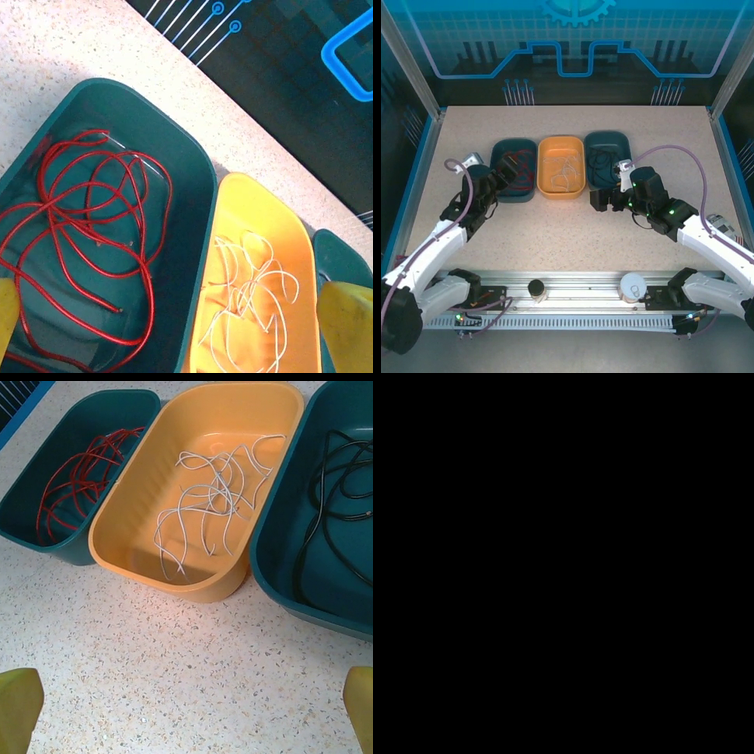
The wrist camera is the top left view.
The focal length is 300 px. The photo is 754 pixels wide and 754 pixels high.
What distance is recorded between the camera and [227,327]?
32.5 cm

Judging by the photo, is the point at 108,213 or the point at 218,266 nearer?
the point at 108,213

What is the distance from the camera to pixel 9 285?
0.087 m

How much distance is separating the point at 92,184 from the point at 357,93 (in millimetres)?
451

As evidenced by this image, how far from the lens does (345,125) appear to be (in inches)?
21.53

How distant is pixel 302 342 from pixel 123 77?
36.6 centimetres

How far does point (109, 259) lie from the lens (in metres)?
0.268

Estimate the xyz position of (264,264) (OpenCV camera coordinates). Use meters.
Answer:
(0.101, 0.101, 0.402)

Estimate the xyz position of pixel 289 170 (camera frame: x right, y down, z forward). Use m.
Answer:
(0.190, -0.030, 0.577)

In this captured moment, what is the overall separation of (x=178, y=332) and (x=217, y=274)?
0.131 m

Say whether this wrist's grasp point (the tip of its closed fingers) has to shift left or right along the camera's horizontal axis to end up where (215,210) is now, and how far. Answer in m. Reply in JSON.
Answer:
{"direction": "right", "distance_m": 0.034}

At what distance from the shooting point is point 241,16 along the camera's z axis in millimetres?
445

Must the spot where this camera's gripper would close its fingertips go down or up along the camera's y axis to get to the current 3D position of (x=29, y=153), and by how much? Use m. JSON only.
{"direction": "up", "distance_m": 0.056}

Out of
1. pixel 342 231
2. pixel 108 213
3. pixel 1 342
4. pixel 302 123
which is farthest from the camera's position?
pixel 342 231

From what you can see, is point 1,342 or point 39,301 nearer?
point 1,342

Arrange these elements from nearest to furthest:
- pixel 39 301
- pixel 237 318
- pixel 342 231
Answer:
1. pixel 39 301
2. pixel 237 318
3. pixel 342 231

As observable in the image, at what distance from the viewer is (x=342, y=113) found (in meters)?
0.531

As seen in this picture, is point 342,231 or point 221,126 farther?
point 342,231

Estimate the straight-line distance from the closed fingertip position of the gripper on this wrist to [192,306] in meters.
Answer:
0.151

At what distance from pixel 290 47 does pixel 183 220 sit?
33.1cm

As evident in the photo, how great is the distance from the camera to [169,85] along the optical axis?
0.437 metres

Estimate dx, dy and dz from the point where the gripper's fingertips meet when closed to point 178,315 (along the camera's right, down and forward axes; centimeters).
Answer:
(0.0, 6.5, 14.1)

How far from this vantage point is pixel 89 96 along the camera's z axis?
26.7cm

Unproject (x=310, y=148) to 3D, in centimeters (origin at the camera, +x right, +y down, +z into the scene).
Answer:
(23.6, -7.2, 59.8)

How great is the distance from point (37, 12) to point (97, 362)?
0.362 m

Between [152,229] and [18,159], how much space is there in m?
0.158

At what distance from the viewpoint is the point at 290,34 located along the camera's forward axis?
0.452 metres
